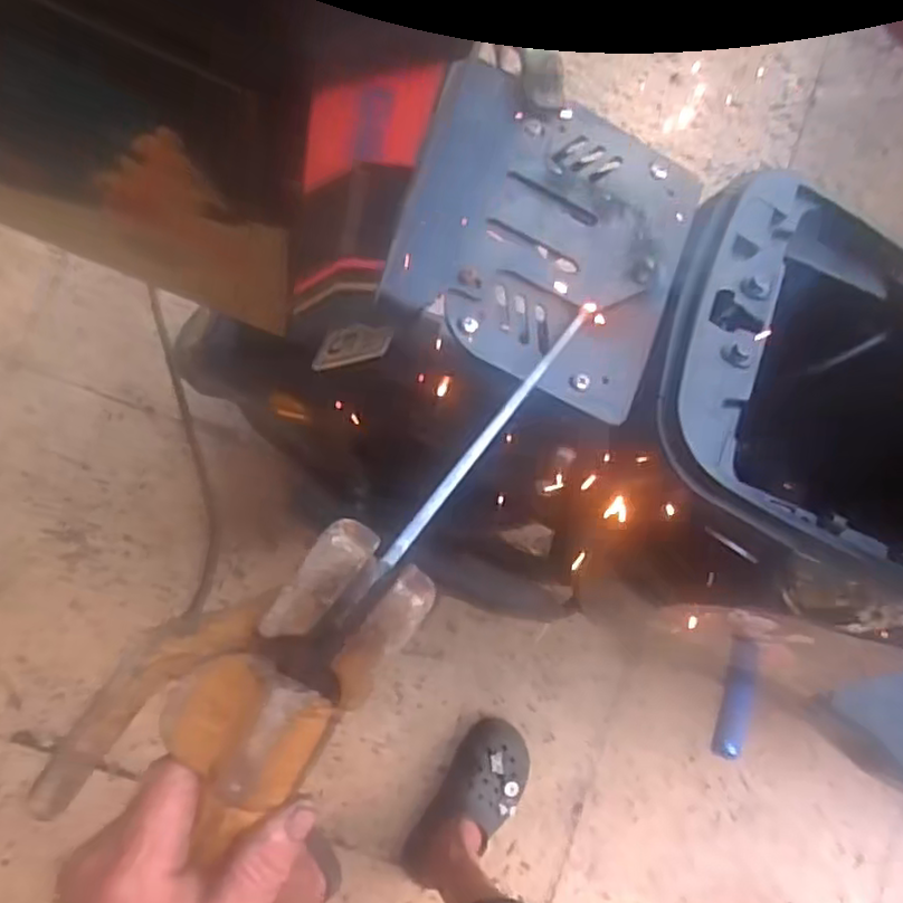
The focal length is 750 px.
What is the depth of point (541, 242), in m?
0.483
